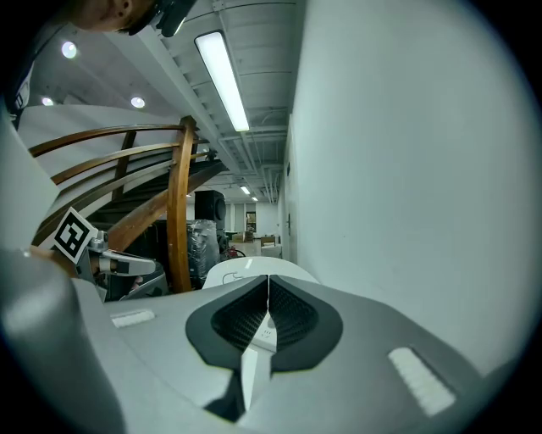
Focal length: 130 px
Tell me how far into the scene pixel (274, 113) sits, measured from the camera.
Looking through the camera, pixel (274, 113) is about 152.1 centimeters away.
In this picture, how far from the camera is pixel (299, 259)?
In camera coordinates, pixel (299, 259) has a depth of 107.1 centimeters.
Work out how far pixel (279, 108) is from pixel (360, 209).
The real-world distance between pixel (279, 108) and pixel (360, 209) is approximately 182.5 centimeters.
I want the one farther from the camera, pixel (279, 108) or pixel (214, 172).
Given pixel (279, 108) and pixel (214, 172), the farther one from the lens is pixel (214, 172).
